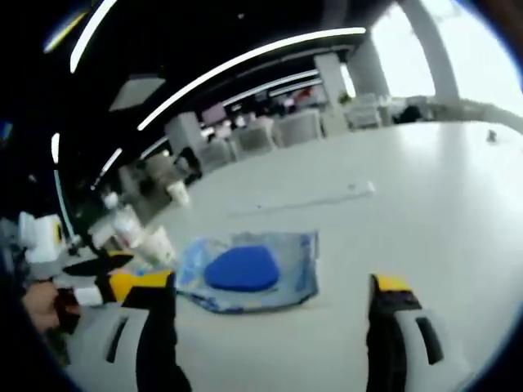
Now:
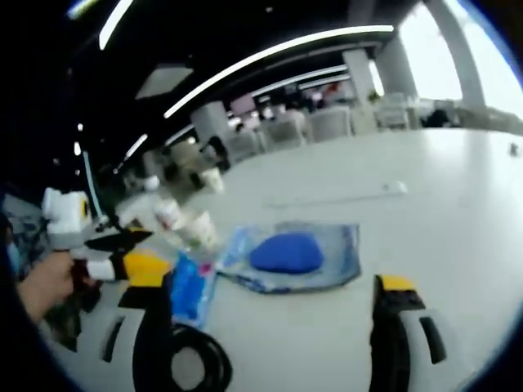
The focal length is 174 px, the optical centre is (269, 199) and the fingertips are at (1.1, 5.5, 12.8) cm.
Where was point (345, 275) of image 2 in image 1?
[301, 293]
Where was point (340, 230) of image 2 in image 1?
[298, 240]
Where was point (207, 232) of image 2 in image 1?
[164, 247]
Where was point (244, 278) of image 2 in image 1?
[199, 297]
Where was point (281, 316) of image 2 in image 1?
[236, 338]
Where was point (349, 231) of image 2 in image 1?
[307, 240]
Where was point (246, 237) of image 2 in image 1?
[202, 250]
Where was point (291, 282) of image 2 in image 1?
[245, 301]
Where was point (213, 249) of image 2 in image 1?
[172, 265]
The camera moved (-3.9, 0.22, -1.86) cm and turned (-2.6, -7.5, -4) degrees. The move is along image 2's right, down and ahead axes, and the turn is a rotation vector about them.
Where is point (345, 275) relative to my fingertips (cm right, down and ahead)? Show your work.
In image 1: (301, 293)
Lens distortion: too large to triangulate
Depth ≈ 16.9 cm
Right of the camera ≈ 8.6 cm
Down from the camera ≈ 8.6 cm
From the fingertips = (right, down, depth) − fingertips = (8.6, 8.6, 16.9) − (1.1, 5.5, 12.8) = (7.5, 3.1, 4.1) cm
Would the fingertips close on that exact spot? no
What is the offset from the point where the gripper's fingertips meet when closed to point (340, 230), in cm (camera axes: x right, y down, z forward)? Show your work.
In image 1: (298, 240)
Lens distortion: too large to triangulate
Depth ≈ 23.8 cm
Right of the camera ≈ 10.5 cm
Down from the camera ≈ 4.6 cm
From the fingertips = (right, down, depth) − fingertips = (10.5, 4.6, 23.8) − (1.1, 5.5, 12.8) = (9.4, -0.9, 11.0) cm
Would the fingertips close on that exact spot? no
